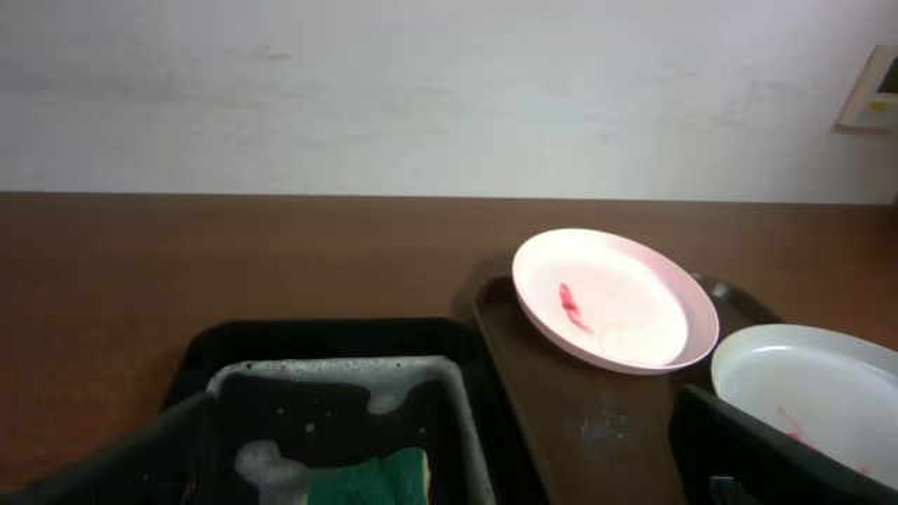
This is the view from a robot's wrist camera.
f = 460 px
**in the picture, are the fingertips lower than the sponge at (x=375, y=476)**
No.

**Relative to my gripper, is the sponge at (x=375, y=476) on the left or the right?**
The answer is left.

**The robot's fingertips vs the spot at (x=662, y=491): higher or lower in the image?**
In the image, the robot's fingertips appear higher than the spot at (x=662, y=491).

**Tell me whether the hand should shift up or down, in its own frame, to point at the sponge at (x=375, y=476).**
Go down.

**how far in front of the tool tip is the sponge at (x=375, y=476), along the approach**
0.093 m in the pointing direction.

